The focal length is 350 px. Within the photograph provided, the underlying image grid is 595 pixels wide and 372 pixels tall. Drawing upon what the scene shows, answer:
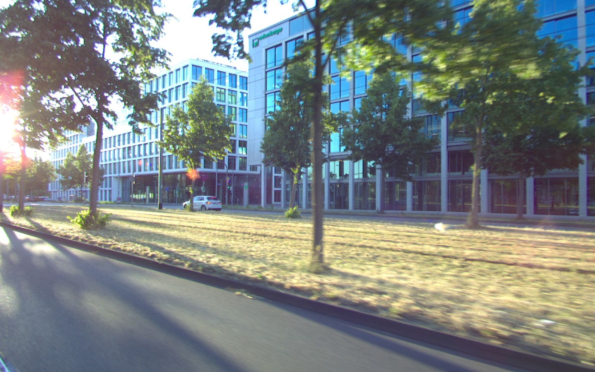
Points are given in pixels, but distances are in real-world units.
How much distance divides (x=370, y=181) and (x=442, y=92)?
41118mm

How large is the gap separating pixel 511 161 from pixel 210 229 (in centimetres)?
1996

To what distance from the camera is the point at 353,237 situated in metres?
11.3

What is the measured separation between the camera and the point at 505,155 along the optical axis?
23.2 meters

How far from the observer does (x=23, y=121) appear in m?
17.2

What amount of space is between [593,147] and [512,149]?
13.2 ft

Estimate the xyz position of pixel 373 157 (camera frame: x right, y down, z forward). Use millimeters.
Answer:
(6548, -2401, 30587)

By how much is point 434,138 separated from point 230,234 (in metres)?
23.0

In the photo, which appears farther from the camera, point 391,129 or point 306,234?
point 391,129

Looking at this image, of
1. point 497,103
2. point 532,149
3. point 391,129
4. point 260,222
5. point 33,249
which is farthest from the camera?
point 391,129

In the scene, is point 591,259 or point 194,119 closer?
point 591,259

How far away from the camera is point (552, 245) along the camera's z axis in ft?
31.9

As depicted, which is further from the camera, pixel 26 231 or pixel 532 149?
pixel 532 149

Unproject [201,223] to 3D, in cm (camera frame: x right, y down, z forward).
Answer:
(-450, 174, 1635)

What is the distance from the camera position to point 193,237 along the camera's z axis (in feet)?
36.5

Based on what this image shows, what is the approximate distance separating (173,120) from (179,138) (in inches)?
63.1

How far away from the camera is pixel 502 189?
36366 millimetres

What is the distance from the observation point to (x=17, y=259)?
777 centimetres

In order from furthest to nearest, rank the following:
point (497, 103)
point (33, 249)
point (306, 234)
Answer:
point (497, 103)
point (306, 234)
point (33, 249)

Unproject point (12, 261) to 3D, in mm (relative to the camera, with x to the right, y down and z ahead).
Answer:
(-6308, 1630, 7513)

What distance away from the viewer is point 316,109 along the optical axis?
572 centimetres

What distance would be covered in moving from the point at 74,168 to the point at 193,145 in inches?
2156

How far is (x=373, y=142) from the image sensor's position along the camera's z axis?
3103 cm
